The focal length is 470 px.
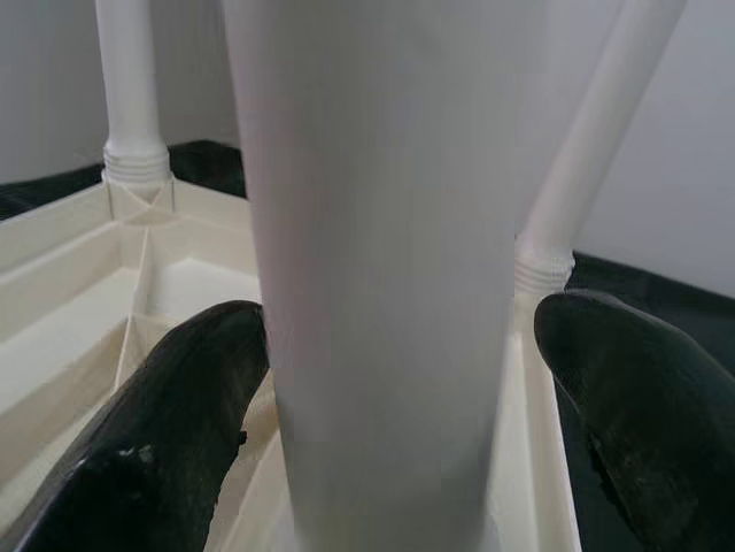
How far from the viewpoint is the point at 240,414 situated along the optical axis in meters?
0.077

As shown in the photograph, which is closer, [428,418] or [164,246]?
[428,418]

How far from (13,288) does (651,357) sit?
0.900 feet

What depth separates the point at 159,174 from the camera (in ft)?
1.133

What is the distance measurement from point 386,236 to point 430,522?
0.052 metres

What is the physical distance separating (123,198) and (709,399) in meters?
0.345

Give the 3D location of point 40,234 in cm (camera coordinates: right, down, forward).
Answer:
(-19.3, -2.1, 27.2)

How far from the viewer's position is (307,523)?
8.8 cm

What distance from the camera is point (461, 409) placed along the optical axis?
7.7cm

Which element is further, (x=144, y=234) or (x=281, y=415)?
(x=144, y=234)

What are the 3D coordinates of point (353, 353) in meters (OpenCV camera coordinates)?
(-0.002, 0.013, 0.070)

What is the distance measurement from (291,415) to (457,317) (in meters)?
0.034

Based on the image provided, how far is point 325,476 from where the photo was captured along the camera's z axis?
3.14 inches

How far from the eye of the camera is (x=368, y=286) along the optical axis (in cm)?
6.5

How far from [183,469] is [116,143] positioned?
0.347 meters

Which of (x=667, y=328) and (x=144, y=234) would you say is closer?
(x=667, y=328)

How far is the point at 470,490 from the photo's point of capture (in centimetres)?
8.1

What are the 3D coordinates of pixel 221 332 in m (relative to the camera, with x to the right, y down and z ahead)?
(-0.024, 0.010, 0.075)

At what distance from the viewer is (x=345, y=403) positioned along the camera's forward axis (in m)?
0.073

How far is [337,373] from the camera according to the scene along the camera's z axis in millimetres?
72
